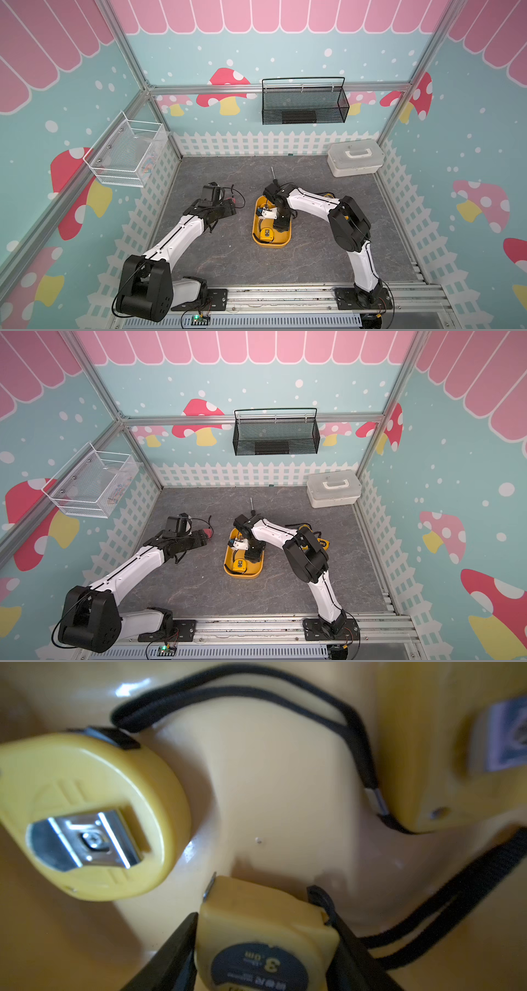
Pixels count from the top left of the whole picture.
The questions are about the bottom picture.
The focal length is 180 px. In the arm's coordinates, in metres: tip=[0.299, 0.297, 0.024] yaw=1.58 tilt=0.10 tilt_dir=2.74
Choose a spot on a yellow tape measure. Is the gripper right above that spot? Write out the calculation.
Yellow tape measure: at (267, 946)
Going straight down, the gripper lands at: (260, 925)
Error right in the image ≈ 0.002 m
Error up in the image ≈ 0.016 m, after correcting for the viewing angle (in raw pixels, the point is below the landing spot)
Image right, in the arm's axes = (cos(yaw), sin(yaw)) = (cos(1.58), sin(1.58)) = (-0.009, 1.000)
Image up, in the arm's axes = (-sin(yaw), cos(yaw)) = (-1.000, -0.009)
Move = error right × image right + error up × image up = 0.002 × (-0.009, 1.000) + 0.016 × (-1.000, -0.009) = (-0.016, 0.002) m
New position = tip + move = (0.299, 0.297) + (-0.016, 0.002) = (0.283, 0.299) m
Distance to move = √((-0.016)² + 0.002²) = 0.016 m
Lined up (within 0.02 m)? 0.016 < 0.02, so yes
